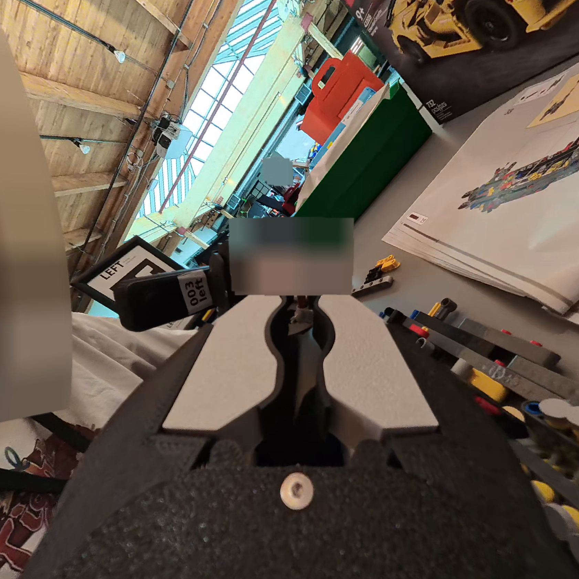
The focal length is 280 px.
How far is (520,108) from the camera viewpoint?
11.02 inches

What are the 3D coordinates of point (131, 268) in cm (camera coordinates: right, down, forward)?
(-45.3, -5.4, 83.5)

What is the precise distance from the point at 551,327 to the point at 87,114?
202.66 inches

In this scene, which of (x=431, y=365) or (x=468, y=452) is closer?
(x=468, y=452)

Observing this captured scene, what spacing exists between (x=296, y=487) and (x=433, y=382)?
45 millimetres

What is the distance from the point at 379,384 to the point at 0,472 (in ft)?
1.14

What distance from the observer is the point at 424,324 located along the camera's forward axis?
0.19 meters

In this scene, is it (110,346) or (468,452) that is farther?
(110,346)

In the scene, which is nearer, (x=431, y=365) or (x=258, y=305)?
(x=431, y=365)

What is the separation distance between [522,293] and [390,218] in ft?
0.91

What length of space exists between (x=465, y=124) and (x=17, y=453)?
638 mm

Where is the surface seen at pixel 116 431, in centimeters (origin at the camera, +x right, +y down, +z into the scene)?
(-3.9, 3.3, 6.4)

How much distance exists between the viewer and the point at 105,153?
4617 mm

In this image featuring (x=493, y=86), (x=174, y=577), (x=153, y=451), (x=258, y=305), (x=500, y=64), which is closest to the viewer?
(x=174, y=577)

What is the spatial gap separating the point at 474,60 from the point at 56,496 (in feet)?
2.09

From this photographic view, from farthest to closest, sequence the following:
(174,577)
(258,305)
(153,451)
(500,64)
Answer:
(500,64) → (258,305) → (153,451) → (174,577)

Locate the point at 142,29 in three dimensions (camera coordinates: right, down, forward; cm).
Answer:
(-184.0, -326.5, 376.8)

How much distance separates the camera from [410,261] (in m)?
0.28

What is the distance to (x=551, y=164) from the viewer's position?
7.33 inches

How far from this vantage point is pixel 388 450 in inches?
2.27

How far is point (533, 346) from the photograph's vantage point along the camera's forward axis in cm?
12.2

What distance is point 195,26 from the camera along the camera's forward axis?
4.19m

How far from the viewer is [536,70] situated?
291mm
